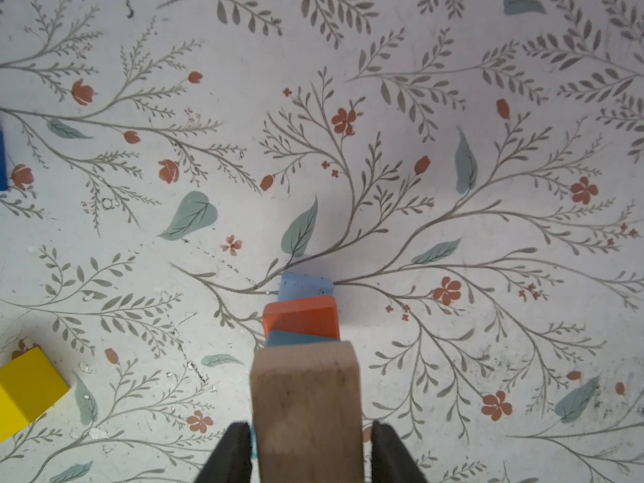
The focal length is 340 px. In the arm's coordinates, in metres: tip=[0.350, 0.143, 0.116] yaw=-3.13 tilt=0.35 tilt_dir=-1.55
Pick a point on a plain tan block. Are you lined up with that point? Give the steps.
Plain tan block: at (305, 383)
Spot straight below the gripper: (307, 443)
Error right in the picture ≈ -0.001 m
Error up in the picture ≈ 0.020 m
Picture right, in the arm's axes = (cos(yaw), sin(yaw)) = (cos(-3.13), sin(-3.13)) = (-1.000, -0.012)
Picture up, in the arm's axes = (-sin(yaw), cos(yaw)) = (0.012, -1.000)
Move = error right × picture right + error up × picture up = -0.001 × (-1.000, -0.012) + 0.020 × (0.012, -1.000) = (0.001, -0.020) m
New position = tip + move = (0.350, 0.143) + (0.001, -0.020) = (0.351, 0.123) m
Length of the move = √(0.001² + (-0.020)²) = 0.02002 m
Lined up (within 0.02 m)? 0.02002 ≥ 0.02, so no
